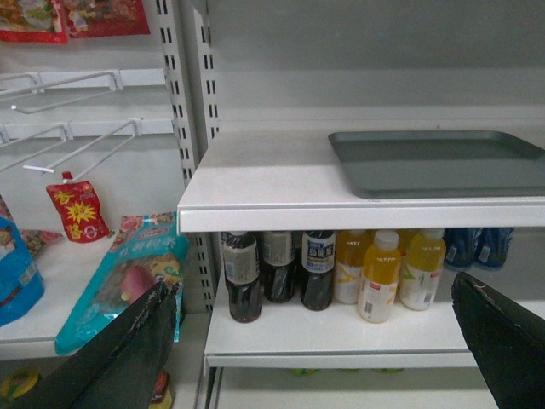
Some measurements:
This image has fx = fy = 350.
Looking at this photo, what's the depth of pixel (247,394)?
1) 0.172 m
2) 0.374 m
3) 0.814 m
3)
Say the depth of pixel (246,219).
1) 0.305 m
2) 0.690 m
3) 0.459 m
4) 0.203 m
3)
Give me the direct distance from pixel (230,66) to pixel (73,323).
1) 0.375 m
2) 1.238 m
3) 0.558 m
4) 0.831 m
3)
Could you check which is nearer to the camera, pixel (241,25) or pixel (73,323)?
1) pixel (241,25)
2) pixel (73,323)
2)
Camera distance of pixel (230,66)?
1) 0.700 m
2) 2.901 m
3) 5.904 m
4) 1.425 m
1)
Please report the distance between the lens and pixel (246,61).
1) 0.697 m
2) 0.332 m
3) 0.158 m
1)
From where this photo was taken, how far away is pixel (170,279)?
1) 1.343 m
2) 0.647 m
2)
